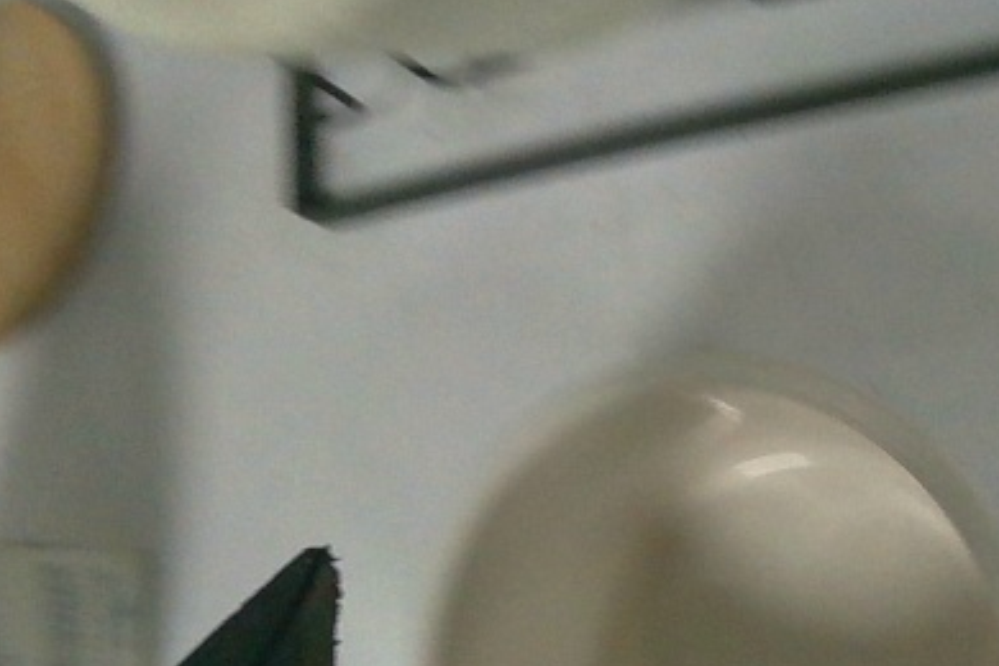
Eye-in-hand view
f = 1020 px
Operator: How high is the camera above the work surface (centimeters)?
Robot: 22.6 cm
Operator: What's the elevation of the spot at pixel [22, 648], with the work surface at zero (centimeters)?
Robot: 4.7 cm
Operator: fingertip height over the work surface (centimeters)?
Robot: 12.8 cm
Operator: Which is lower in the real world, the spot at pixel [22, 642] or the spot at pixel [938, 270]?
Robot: the spot at pixel [938, 270]
